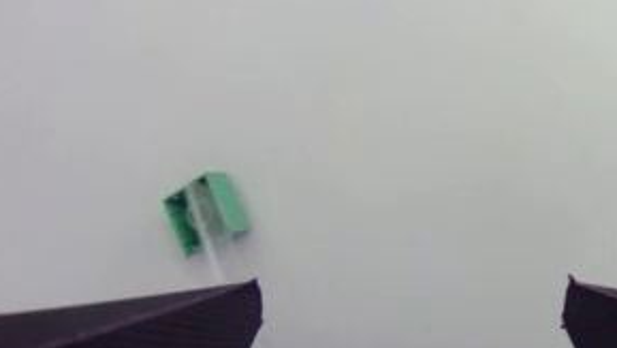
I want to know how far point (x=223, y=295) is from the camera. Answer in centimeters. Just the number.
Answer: 9.4
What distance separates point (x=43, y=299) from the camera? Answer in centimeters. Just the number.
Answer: 31.6
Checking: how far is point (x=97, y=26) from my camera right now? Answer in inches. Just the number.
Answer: 11.4
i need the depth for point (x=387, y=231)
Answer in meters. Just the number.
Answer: 0.220
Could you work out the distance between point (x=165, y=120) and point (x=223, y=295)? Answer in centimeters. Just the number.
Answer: 19.1
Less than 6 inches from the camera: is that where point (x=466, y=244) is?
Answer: no
